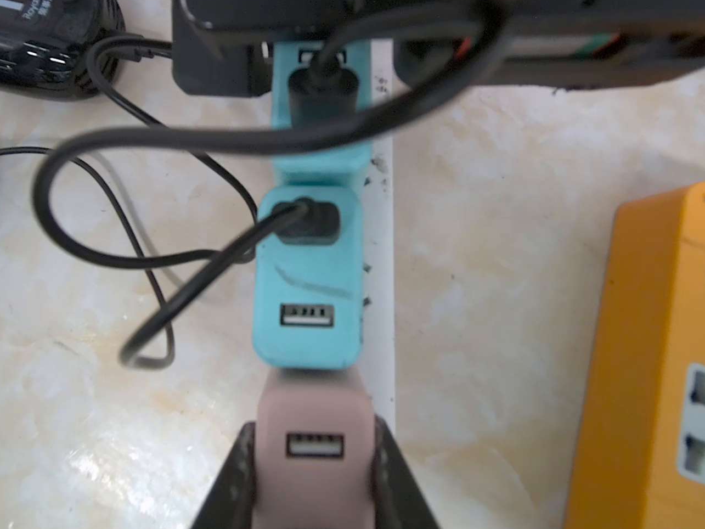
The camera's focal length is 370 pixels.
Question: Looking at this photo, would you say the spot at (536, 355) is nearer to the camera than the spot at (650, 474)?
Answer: No.

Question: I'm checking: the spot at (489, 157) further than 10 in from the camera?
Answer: No.

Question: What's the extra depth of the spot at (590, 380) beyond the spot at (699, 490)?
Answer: 1.2 in.

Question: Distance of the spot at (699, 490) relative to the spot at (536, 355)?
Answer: I get 2.1 in.

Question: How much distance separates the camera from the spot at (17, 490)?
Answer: Estimated at 5.2 in.

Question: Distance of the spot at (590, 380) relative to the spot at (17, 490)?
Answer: I get 8.9 in.

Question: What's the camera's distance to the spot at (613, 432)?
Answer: I'd say 5.9 in.

